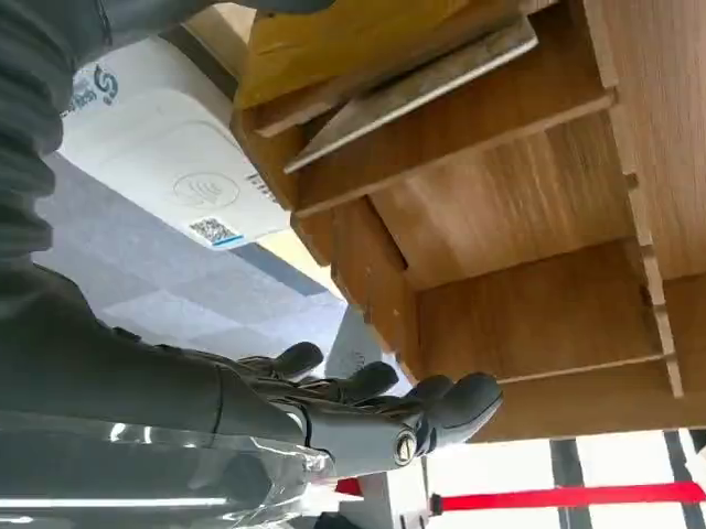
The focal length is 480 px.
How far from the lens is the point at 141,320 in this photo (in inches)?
95.52

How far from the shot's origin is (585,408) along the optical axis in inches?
7.65

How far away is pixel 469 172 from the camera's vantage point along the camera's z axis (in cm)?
18.6

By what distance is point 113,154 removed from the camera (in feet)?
0.700

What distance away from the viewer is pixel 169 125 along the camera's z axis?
19.7 centimetres

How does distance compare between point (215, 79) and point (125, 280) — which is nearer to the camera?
point (215, 79)

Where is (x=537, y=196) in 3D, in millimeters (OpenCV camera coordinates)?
(74, -27, 187)

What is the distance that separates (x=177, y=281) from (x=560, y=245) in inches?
80.61

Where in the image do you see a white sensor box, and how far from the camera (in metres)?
[164,165], 0.219 metres

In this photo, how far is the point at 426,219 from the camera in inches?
8.09

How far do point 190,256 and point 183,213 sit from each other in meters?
1.713

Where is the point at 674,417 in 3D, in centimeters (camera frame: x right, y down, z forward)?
(12.3, 5.9, 17.6)

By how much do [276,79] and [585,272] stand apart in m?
0.142

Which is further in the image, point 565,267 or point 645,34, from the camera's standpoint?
point 565,267

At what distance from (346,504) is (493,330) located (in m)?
1.153

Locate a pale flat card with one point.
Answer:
(415, 90)

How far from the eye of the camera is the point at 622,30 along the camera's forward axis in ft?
0.470

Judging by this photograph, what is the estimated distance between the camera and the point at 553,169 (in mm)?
177
